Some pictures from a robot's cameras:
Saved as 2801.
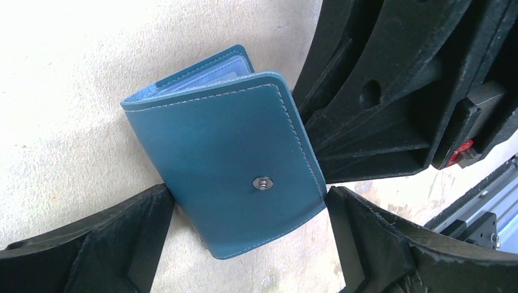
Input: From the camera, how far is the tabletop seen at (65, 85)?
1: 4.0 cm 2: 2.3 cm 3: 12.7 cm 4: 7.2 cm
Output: 3
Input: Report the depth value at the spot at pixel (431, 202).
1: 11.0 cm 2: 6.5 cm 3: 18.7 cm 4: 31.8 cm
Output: 4
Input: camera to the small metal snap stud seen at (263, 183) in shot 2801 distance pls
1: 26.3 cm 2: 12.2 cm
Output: 2
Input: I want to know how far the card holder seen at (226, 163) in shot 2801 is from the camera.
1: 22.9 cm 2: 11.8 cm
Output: 2
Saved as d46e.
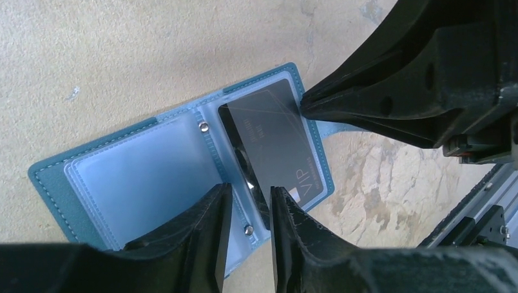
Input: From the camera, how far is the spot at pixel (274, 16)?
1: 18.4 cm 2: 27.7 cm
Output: 1
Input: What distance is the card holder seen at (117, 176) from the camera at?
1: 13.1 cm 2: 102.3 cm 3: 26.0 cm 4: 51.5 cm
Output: 1
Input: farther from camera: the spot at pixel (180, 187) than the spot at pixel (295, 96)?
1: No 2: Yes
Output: 1
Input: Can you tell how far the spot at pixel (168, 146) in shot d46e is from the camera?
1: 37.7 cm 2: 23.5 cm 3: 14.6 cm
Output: 3
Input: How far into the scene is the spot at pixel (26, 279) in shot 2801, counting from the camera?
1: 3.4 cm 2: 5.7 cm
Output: 2
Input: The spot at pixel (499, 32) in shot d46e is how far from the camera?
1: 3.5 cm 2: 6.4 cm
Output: 2
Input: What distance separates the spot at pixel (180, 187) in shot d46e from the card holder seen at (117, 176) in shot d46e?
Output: 3.2 cm
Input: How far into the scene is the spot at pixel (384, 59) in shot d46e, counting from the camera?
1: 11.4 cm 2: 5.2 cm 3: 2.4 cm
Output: 1
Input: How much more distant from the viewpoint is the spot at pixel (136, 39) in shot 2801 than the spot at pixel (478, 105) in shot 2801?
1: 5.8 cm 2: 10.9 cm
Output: 1
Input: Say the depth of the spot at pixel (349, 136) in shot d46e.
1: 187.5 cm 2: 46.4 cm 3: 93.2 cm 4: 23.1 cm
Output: 4
